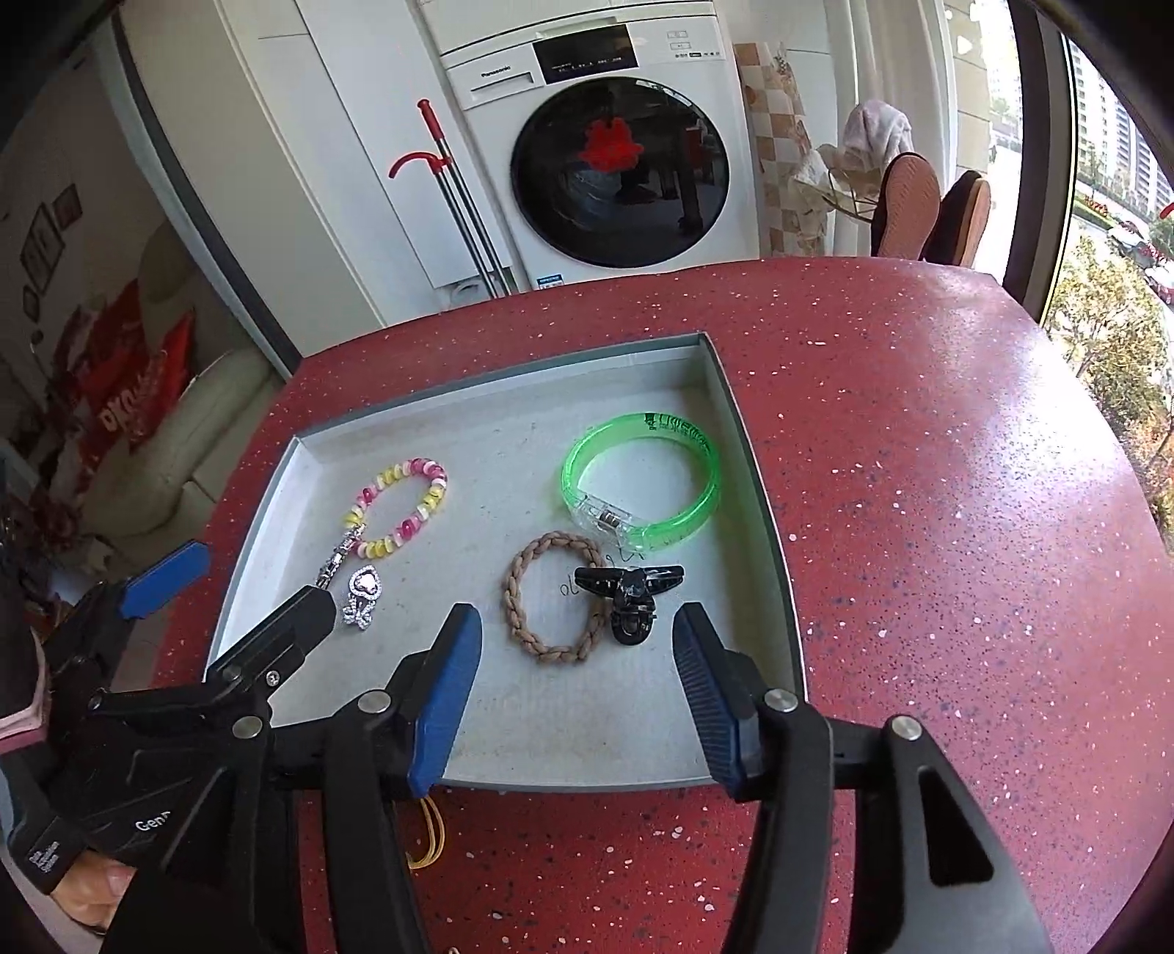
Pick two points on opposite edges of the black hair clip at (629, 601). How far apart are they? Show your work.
Actual size ≈ 3.1 cm
Opposite edges: (629, 569), (630, 645)
Size in the image = √((630 − 629)² + (645 − 569)²) = 76 px
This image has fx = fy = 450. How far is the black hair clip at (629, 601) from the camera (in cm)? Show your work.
Distance from the camera = focal length × actual size ÷ size in the image = 450 × 3.1 ÷ 76 = 18.4 cm
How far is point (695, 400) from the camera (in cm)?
24.0
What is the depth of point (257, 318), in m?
0.81
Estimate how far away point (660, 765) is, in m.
0.14
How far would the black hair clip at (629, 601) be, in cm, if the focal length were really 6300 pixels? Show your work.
Distance from the camera = focal length × actual size ÷ size in the image = 6300 × 3.1 ÷ 76 = 257.0 cm
